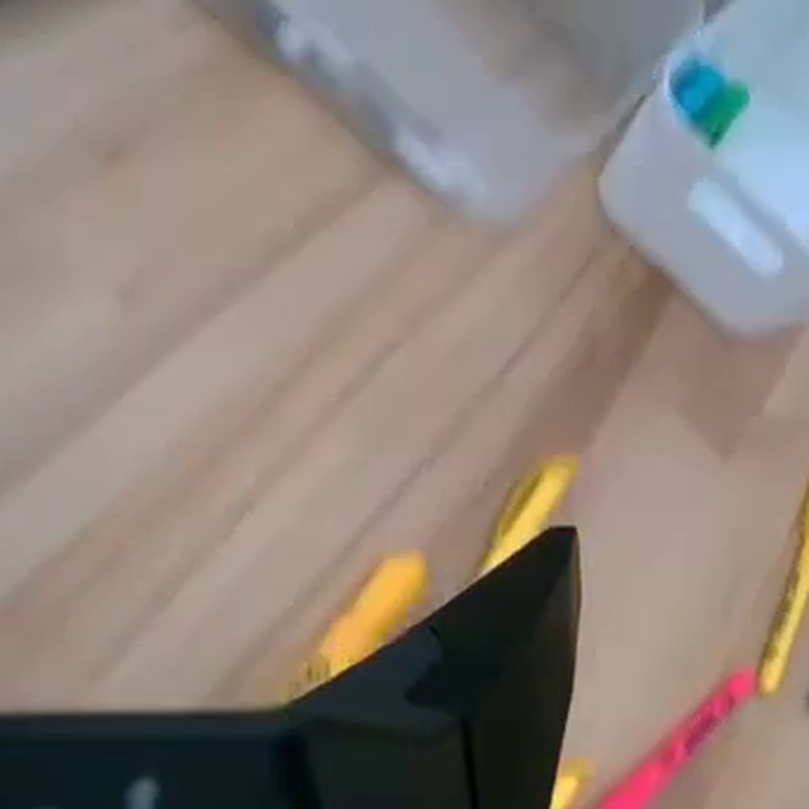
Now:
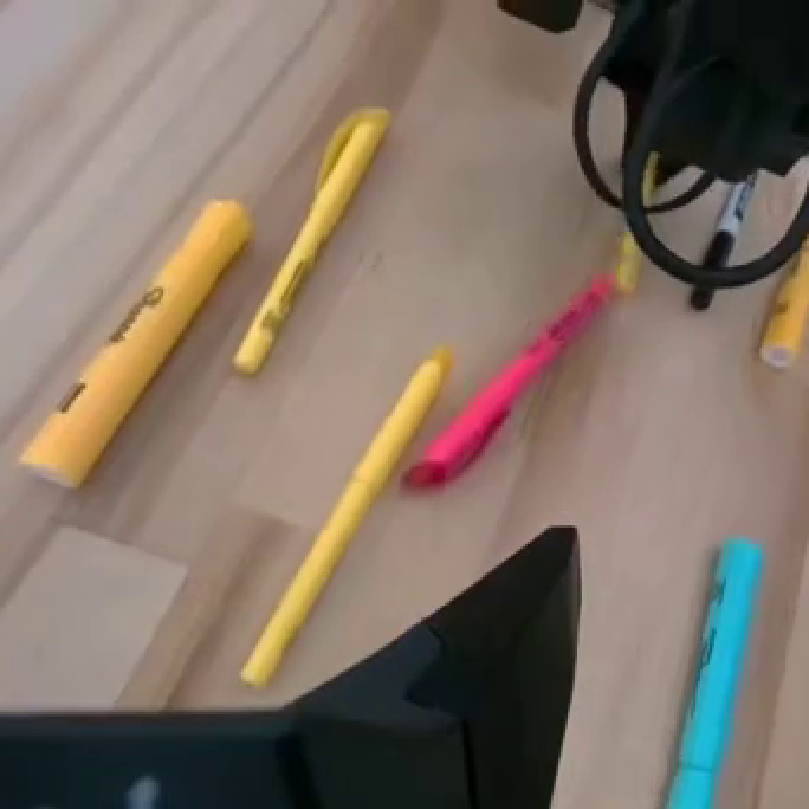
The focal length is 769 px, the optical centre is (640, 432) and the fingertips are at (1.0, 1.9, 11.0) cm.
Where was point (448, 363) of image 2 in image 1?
[583, 776]
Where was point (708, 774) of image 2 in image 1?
out of view
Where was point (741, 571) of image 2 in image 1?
out of view
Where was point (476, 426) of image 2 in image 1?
out of view
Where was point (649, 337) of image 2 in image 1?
[771, 740]
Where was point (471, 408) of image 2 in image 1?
out of view
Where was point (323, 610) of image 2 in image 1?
out of view
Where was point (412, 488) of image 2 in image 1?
out of view
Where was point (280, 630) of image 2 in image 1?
out of view
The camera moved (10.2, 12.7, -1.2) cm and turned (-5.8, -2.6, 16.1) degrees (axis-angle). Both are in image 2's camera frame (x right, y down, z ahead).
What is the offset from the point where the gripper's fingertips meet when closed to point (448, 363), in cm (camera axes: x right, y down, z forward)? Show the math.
Same point in image 1: (583, 776)
Lens distortion: small
With the camera's turn undone = (583, 776) rotated by (5.8, 2.6, -16.1) degrees = (702, 685)
Disparity in y = 685 − 363 = 322 px
Pixels from centre = 685 − 432 = 253 px
Depth = (focal length × move down − pixels from centre × move ahead) ÷ disparity = (769 × 12.7 − 253 × (-1.2)) ÷ 322 = (9766.3 − (-303.6)) ÷ 322 = 10069.9 ÷ 322 = 31.3 cm
Right of the camera = (x − centre x) × depth ÷ focal length = (448 − 640) × 31.3 ÷ 769 = -7.8 cm
Down from the camera = (y − centre y) × depth ÷ focal length = (363 − 432) × 31.3 ÷ 769 = -2.8 cm
From the fingertips = (right, down, depth) − fingertips = (-7.8, -2.8, 31.3) − (1.0, 1.9, 11.0) = (-8.8, -4.7, 20.3) cm
Between the fingers? no
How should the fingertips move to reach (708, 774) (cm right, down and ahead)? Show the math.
Same point in image 1: out of view, so can't triangulate
Estimated depth ≈ 28.9 cm
Right of the camera = (x − centre x) × depth ÷ focal length = (708 − 640) × 28.9 ÷ 769 = 2.6 cm
Down from the camera = (y − centre y) × depth ÷ focal length = (774 − 432) × 28.9 ÷ 769 = 12.9 cm
From the fingertips = (right, down, depth) − fingertips = (2.6, 12.9, 28.9) − (1.0, 1.9, 11.0) = (1.6, 11.0, 17.9) cm
Between the fingers? no
